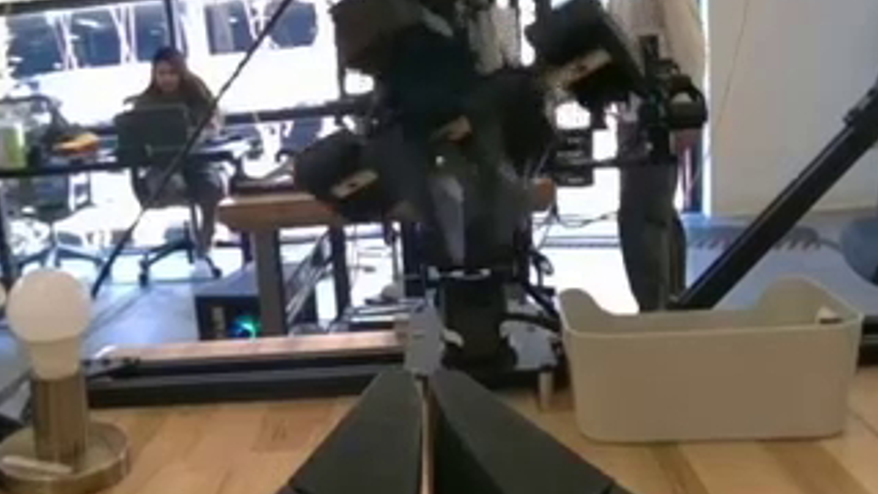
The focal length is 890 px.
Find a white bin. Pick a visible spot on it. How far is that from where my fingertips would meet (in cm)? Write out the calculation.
Where the fingertips would meet: pixel (426, 420), depth ≈ 11.0 cm
White bin: pixel (687, 374), depth ≈ 60.2 cm
Ahead = object depth - fingertip depth = 60.2 - 11.0 = 49.2 cm
Right of the fingertips ≈ 22.3 cm
Down from the fingertips ≈ 5.6 cm
Straight-line distance = √(ahead² + right² + down²) = √(49.2² + 22.3² + 5.6²) = 54.3 cm
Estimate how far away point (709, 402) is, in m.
0.605
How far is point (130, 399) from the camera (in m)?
0.794
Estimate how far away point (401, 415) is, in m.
0.091
